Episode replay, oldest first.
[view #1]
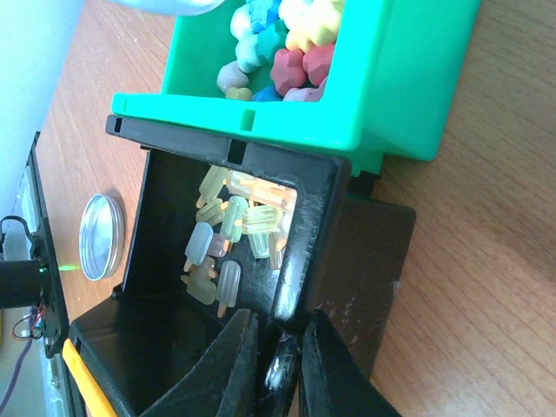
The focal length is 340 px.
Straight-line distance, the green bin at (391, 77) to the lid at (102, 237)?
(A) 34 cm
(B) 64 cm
A
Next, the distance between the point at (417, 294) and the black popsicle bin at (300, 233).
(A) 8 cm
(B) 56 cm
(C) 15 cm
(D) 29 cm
A
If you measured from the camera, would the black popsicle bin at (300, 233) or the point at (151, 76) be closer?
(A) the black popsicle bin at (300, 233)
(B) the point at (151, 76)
A
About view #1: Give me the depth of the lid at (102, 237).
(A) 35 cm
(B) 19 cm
A
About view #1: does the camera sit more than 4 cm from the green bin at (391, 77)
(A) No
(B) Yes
B
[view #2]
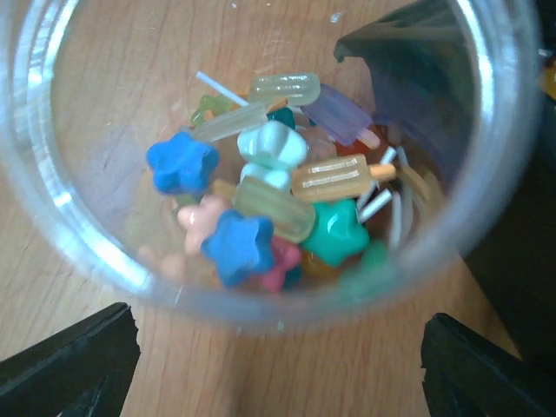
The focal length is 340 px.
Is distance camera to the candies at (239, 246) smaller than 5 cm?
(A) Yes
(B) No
B
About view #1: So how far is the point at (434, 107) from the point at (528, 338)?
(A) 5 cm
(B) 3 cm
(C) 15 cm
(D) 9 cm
D
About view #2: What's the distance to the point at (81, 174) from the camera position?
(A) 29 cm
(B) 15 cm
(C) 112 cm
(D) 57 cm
B
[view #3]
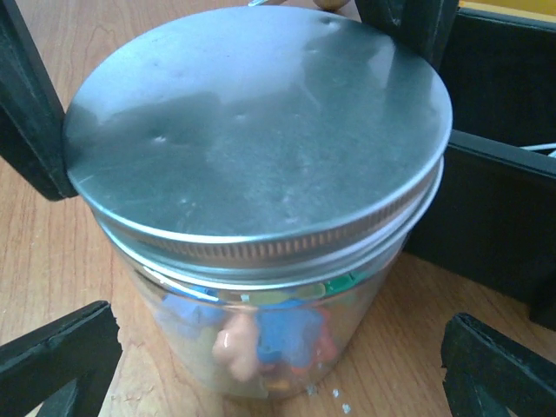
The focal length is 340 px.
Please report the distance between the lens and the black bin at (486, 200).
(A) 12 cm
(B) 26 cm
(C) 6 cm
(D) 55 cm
A
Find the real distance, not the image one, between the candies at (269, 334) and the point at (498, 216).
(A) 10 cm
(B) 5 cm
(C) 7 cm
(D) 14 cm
A
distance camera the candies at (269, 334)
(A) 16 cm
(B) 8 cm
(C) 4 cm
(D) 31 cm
B
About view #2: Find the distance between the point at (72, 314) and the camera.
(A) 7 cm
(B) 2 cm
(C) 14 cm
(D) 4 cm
C
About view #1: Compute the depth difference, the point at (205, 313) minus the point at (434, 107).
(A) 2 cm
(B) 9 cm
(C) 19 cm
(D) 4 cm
B
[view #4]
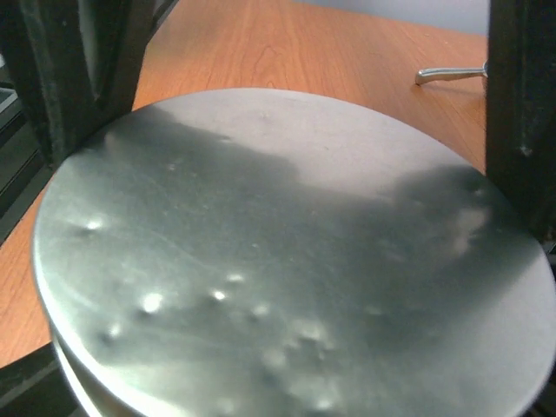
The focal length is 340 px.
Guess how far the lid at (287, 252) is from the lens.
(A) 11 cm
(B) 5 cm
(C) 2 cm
B
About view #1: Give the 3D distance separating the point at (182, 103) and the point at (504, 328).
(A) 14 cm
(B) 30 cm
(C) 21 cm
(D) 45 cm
A
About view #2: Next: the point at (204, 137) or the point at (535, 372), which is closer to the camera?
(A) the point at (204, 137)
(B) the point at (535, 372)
B
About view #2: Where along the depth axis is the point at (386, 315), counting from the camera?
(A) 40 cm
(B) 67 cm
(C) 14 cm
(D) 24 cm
C
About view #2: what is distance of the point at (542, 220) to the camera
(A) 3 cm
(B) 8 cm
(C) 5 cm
B
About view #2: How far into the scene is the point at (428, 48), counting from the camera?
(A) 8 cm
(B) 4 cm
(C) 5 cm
A
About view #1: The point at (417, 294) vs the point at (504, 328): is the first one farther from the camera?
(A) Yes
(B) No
A
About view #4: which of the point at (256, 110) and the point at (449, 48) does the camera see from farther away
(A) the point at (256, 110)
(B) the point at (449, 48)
B
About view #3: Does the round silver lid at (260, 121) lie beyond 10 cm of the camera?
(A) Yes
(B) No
B
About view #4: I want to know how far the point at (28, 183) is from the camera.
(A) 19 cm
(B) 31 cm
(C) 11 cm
A
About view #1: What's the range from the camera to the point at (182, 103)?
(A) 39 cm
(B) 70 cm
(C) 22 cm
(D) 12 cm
D
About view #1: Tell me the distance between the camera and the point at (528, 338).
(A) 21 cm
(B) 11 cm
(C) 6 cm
B
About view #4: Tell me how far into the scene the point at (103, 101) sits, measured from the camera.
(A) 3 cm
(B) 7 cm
B
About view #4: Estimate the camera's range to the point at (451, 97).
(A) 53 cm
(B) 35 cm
B
